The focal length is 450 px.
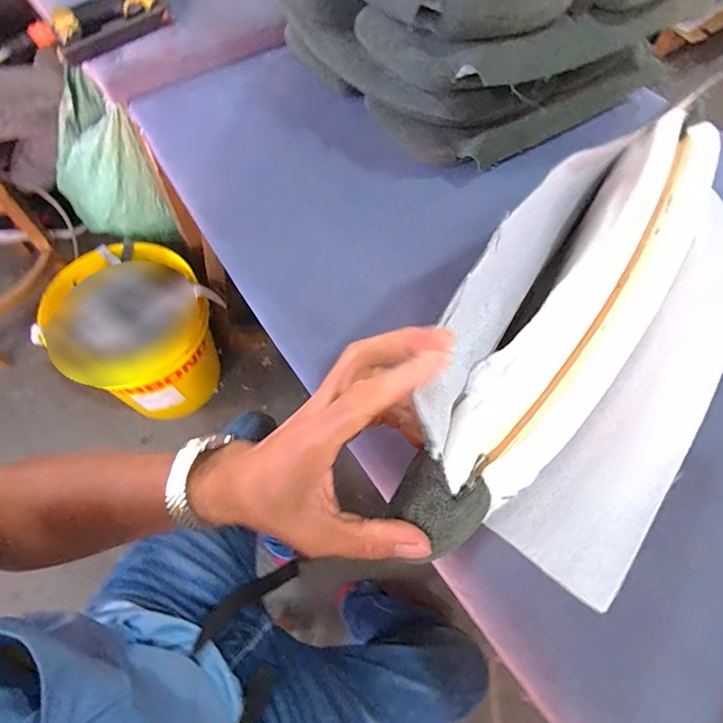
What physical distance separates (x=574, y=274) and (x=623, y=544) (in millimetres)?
174

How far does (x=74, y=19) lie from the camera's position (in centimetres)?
63.5

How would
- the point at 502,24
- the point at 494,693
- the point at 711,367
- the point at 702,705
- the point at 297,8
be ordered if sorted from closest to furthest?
1. the point at 711,367
2. the point at 702,705
3. the point at 502,24
4. the point at 297,8
5. the point at 494,693

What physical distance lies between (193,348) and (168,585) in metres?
0.602

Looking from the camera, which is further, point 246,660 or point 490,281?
point 246,660

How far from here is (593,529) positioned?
289 mm

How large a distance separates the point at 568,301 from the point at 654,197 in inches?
4.69

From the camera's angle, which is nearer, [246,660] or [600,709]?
[600,709]

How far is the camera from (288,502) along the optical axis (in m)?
0.244

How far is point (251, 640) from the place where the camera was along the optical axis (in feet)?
1.766

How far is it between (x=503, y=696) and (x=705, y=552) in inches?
28.16

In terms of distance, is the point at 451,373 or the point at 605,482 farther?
the point at 605,482

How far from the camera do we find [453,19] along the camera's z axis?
1.381 ft

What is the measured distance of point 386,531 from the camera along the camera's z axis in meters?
0.232

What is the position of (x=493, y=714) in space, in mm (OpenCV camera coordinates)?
(259, 697, 927)

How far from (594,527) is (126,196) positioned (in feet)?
3.310

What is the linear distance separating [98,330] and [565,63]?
962 mm

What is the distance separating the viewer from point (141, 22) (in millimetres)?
659

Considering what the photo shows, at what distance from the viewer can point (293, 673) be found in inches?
21.37

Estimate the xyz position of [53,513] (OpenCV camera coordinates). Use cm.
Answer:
(-21.1, 10.4, 30.3)

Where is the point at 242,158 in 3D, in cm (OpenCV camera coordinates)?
(-17.1, -29.2, 62.1)

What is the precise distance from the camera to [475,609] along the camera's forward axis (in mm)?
412

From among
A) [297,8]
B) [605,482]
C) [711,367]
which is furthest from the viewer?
[297,8]
